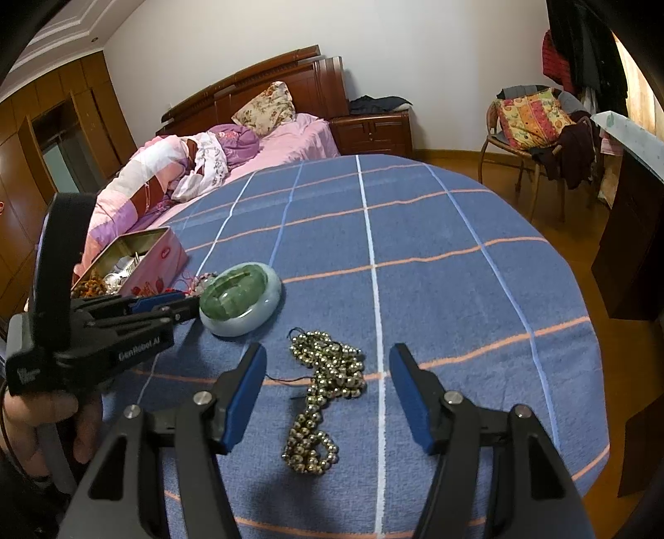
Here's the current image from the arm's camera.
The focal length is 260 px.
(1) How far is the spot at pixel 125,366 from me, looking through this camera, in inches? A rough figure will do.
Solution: About 4 in.
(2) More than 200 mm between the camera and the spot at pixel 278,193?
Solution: yes
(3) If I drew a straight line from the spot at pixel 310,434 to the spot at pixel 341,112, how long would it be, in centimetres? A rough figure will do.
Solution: That's roughly 187 cm.
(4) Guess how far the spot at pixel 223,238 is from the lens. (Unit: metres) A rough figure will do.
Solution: I'd estimate 0.29 m.
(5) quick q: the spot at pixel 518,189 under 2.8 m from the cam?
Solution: yes
